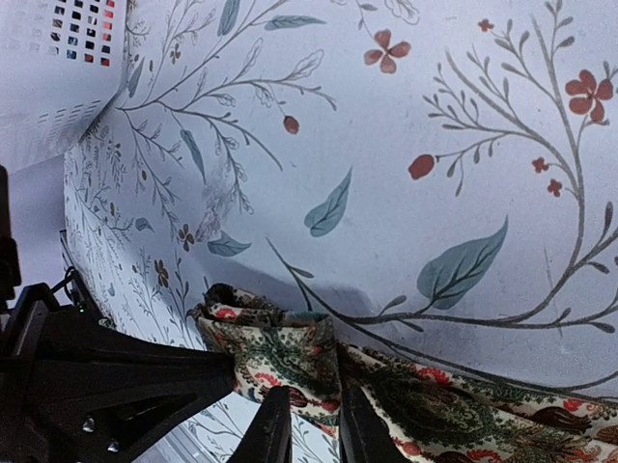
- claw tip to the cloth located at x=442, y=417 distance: 4.0 cm.
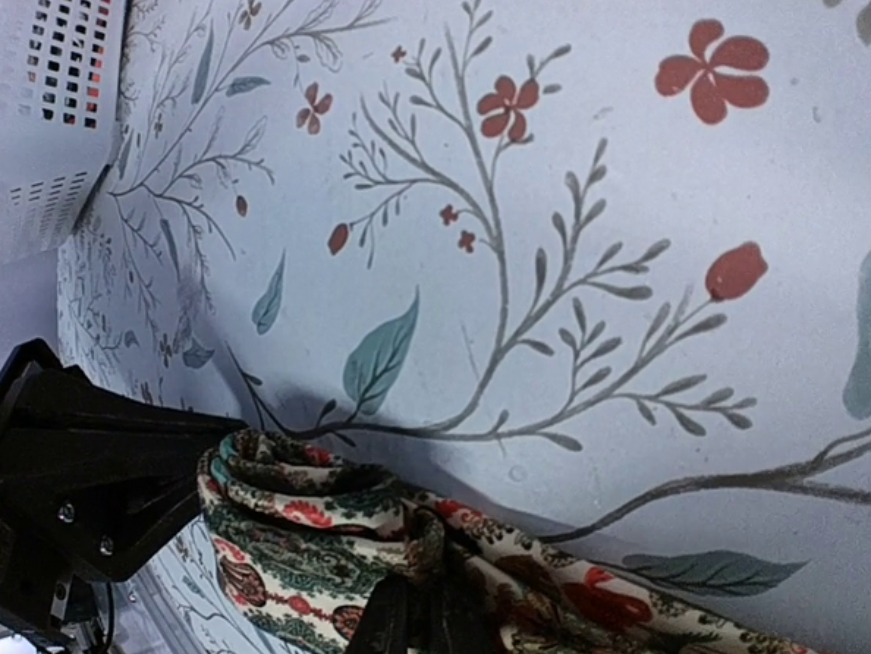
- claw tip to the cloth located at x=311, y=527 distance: 2.6 cm.
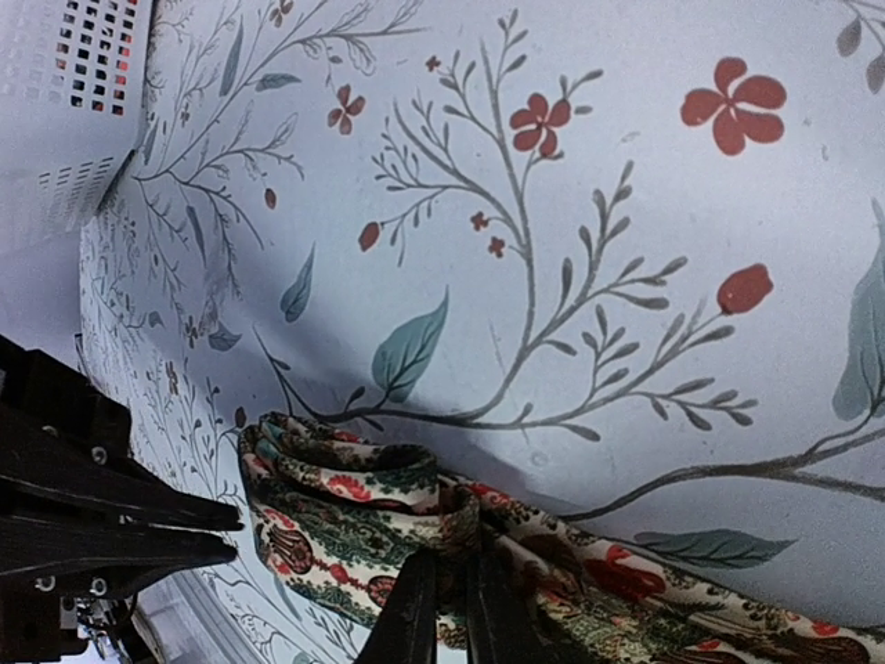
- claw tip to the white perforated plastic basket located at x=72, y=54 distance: 30.3 cm.
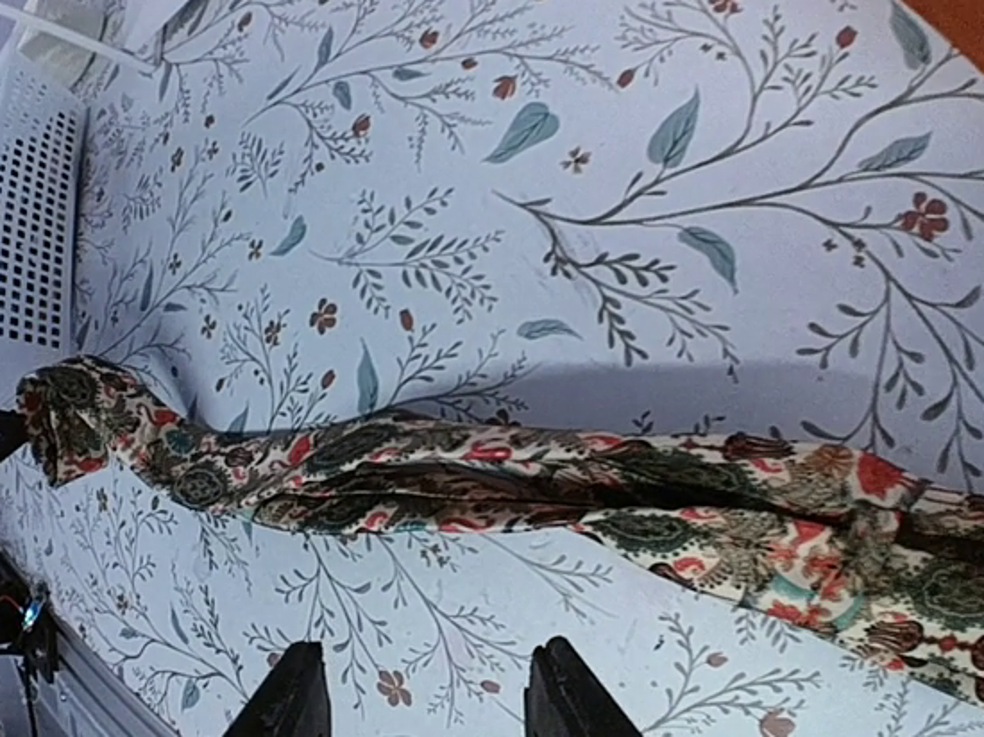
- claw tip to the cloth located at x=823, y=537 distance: 11.5 cm.
